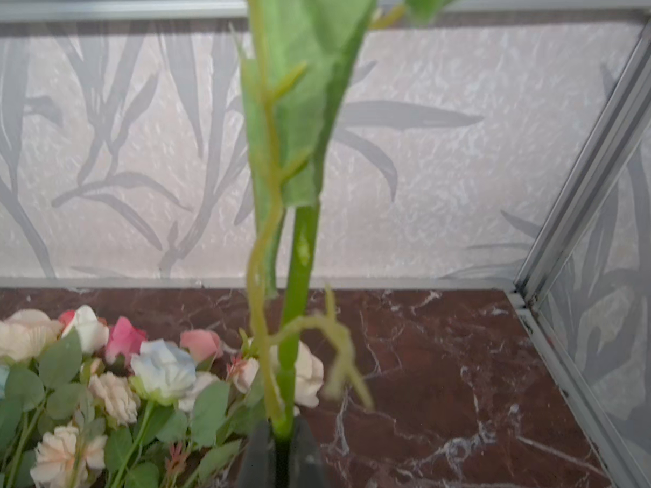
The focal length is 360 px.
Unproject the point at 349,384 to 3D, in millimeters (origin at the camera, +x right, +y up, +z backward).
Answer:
(26, -167, -478)

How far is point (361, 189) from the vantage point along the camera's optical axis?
0.54 m

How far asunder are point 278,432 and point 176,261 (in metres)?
0.56

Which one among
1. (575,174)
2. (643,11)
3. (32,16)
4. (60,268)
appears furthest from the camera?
(60,268)

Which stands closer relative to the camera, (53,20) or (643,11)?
(53,20)

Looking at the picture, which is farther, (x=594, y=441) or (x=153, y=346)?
(x=594, y=441)

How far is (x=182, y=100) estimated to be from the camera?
0.43 metres

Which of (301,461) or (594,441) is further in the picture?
(594,441)

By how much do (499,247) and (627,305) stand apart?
0.16 metres

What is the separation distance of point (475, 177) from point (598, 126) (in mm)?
143

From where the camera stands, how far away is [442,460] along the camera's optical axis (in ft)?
1.40

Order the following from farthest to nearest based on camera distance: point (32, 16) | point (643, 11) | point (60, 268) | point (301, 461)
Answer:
point (60, 268) > point (643, 11) > point (32, 16) > point (301, 461)

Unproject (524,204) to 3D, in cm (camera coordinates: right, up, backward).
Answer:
(28.4, 5.5, -57.4)

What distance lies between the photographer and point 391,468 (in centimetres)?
41.4

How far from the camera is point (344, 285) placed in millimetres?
600

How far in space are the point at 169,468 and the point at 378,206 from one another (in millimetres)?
404

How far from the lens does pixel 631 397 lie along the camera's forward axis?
1.641 ft

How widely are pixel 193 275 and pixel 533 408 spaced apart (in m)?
0.51

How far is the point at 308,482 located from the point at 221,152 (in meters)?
0.46

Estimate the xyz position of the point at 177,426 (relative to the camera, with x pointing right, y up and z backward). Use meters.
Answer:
(-0.159, -0.181, -0.374)

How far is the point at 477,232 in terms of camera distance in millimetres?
598

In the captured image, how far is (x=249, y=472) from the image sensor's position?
7.5 centimetres

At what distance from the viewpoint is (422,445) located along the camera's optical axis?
434 millimetres
